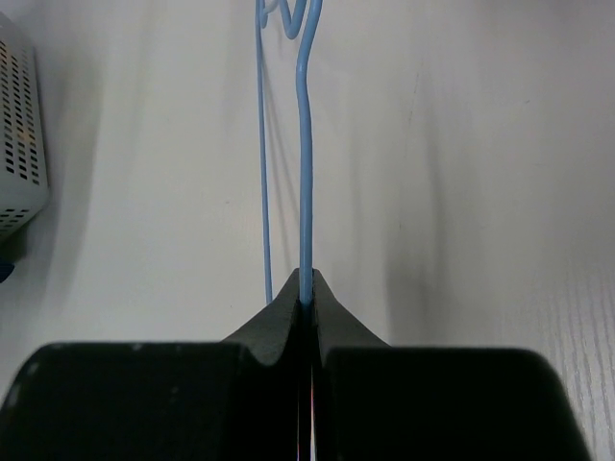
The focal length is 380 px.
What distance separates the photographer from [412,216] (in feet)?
0.72

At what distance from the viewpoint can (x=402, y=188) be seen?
225mm

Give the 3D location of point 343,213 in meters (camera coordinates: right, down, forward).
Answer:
(0.020, -0.013, 0.240)

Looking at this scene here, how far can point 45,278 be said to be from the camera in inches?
14.77

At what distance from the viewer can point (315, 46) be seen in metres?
0.28

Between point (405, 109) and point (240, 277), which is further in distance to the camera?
point (240, 277)

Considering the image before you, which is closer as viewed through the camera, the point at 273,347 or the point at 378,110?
the point at 273,347

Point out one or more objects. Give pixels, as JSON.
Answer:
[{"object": "hanger", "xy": [307, 173]}]

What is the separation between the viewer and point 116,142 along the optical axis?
1.195 ft

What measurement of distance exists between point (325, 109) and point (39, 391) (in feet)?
0.83

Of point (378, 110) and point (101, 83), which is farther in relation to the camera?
point (101, 83)

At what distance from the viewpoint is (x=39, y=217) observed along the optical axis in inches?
15.85

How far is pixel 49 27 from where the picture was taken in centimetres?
48.0

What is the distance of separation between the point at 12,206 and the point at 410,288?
0.40m

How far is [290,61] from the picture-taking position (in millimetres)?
284

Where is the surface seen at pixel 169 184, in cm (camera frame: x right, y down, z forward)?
(-12.1, -4.1, 31.8)

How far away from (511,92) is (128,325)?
0.32 meters

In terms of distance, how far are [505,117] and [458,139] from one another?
0.03 meters
